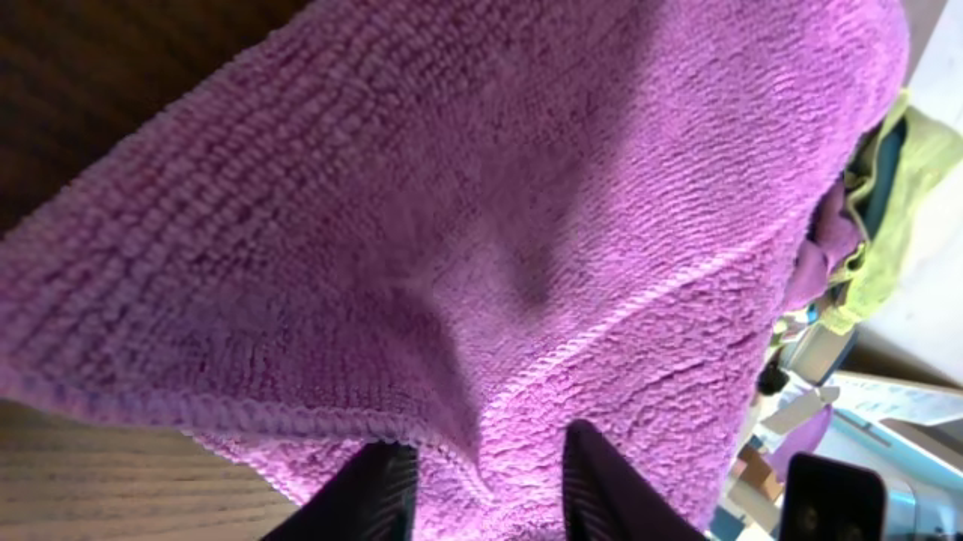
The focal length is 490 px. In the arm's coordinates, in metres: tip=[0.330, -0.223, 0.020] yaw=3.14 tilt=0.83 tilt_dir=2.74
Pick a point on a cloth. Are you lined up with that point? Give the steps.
Cloth: at (525, 226)
Going straight down, the gripper lands at: (451, 416)
Offset right in the picture ≈ 0.030 m
Offset up in the picture ≈ 0.027 m
Picture right, in the arm's axes = (cos(yaw), sin(yaw)) = (cos(3.14), sin(3.14)) = (-1.000, 0.002)
Picture up, in the arm's axes = (-sin(yaw), cos(yaw)) = (-0.002, -1.000)
Move = offset right × picture right + offset up × picture up = 0.030 × (-1.000, 0.002) + 0.027 × (-0.002, -1.000) = (-0.030, -0.027) m
Target = tip + move = (0.330, -0.223) + (-0.030, -0.027) = (0.300, -0.250) m
Length of the move = √((-0.030)² + (-0.027)²) = 0.040 m
Lined up (within 0.02 m)? 0.040 ≥ 0.02, so no
